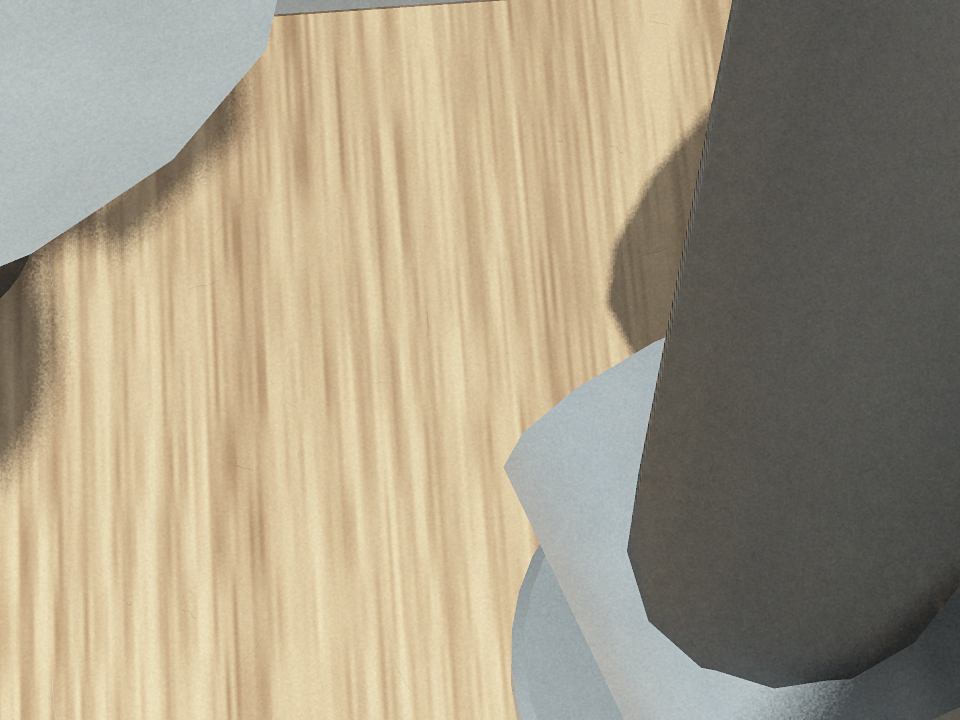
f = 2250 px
Camera distance of point <584, 627>? Answer in millimetres.
615

Please report the distance between the lens and point <5, 291>. Answer in millimetres.
790

In this picture, how far from the camera is point <559, 602>? Answer in millimetres.
717

What distance is point <510, 377> from the camera at? Answer in millimetres.
780

